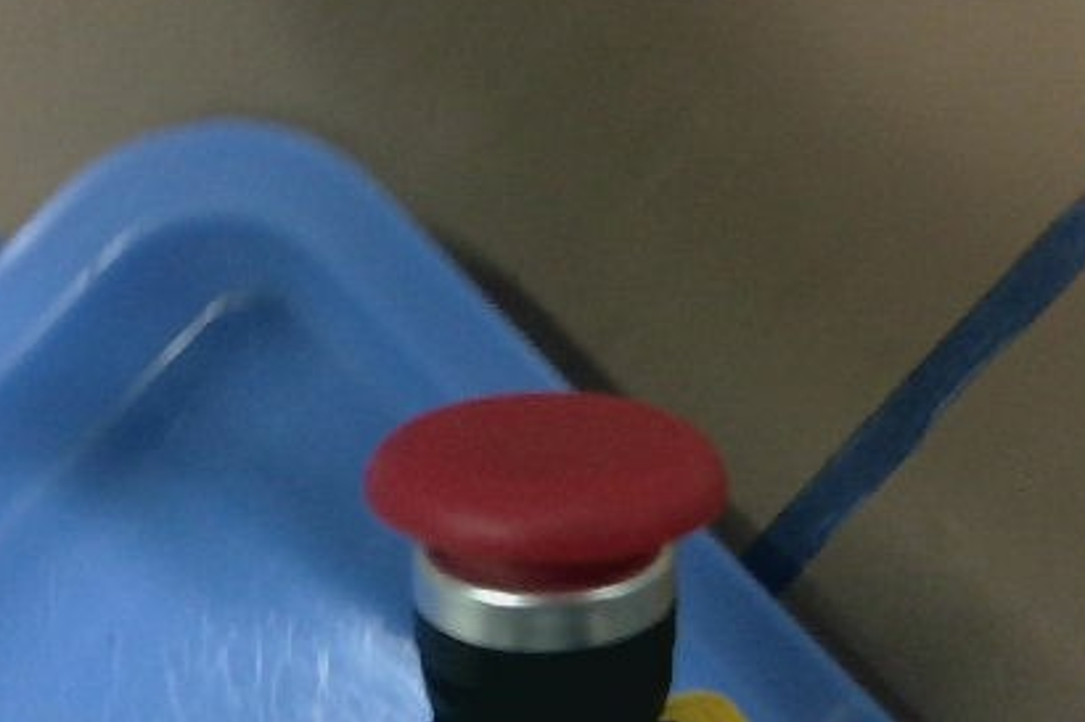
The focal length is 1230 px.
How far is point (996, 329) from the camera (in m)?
0.23
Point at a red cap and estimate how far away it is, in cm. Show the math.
Position in the image: (530, 493)
Endpoints: (372, 500), (723, 483)
Size in pixels = sqrt((723 - 372)^2 + (500 - 483)^2) = 351 px
Actual size ≈ 3.8 cm
Distance from the camera = focal length * actual size / size in pixels = 1230 * 3.8 / 351 = 13.3 cm
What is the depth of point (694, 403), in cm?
22.7
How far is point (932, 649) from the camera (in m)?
0.23
